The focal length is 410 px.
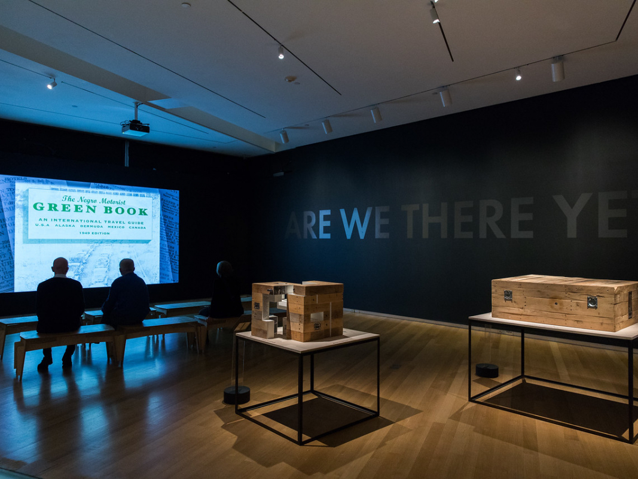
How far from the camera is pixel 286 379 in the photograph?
4.39 meters

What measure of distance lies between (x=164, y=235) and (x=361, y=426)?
7.71 m

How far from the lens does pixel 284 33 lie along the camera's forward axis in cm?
441

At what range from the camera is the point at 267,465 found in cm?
263

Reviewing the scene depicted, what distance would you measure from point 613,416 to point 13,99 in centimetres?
865

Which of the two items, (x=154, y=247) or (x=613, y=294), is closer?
(x=613, y=294)

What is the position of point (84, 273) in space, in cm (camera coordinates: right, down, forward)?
(-475, 68, 847)

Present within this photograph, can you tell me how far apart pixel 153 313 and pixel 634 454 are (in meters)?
6.14

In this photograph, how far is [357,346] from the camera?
571 centimetres

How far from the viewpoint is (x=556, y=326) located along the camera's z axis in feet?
10.7

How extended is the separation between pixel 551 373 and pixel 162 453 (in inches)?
156

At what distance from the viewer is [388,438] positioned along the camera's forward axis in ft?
9.77

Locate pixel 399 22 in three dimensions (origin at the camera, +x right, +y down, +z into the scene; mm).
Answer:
(815, -2197, 4145)

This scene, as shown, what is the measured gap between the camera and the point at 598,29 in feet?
13.8

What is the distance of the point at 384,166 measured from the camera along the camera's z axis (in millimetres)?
7980

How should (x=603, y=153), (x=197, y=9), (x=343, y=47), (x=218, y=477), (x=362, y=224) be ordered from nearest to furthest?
(x=218, y=477), (x=197, y=9), (x=343, y=47), (x=603, y=153), (x=362, y=224)

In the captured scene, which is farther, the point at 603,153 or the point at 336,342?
the point at 603,153

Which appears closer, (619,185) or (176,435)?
(176,435)

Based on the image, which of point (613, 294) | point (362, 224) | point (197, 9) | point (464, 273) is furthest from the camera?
point (362, 224)

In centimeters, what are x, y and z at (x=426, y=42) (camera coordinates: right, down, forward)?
(121, -220, 456)

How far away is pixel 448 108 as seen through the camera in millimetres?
6758

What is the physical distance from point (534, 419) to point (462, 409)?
0.56 meters

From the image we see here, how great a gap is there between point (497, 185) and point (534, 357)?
9.03ft
